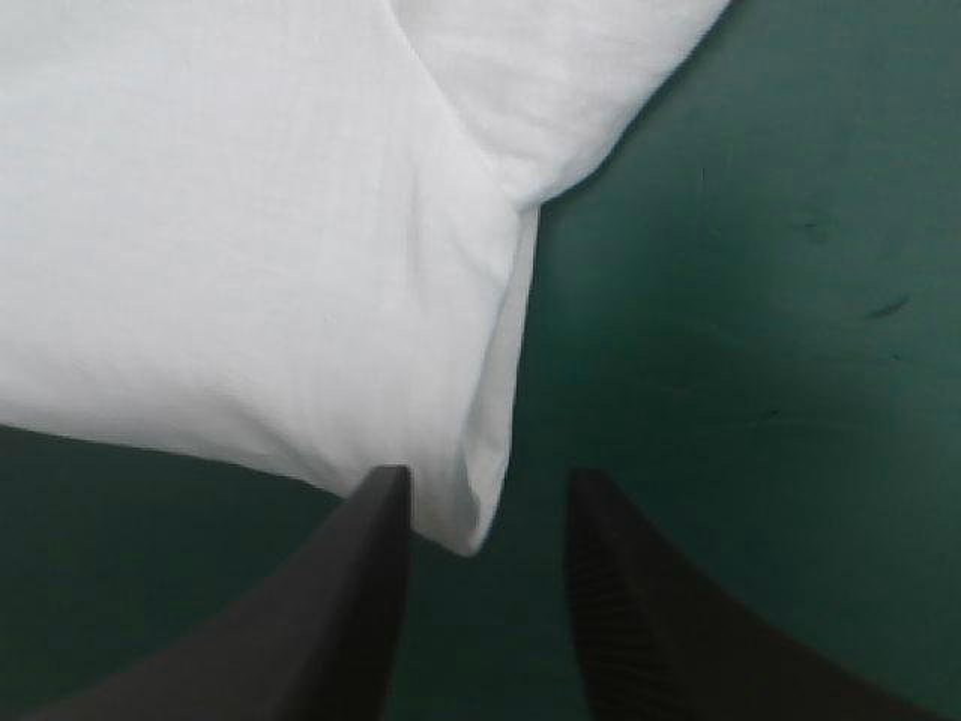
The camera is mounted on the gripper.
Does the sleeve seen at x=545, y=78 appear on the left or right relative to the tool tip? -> right
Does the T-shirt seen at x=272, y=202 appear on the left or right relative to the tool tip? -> left
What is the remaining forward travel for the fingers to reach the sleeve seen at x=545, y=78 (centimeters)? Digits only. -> 5.2
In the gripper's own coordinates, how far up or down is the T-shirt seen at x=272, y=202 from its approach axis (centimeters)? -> up: 3.8
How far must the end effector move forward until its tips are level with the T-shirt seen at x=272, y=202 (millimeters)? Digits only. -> 72
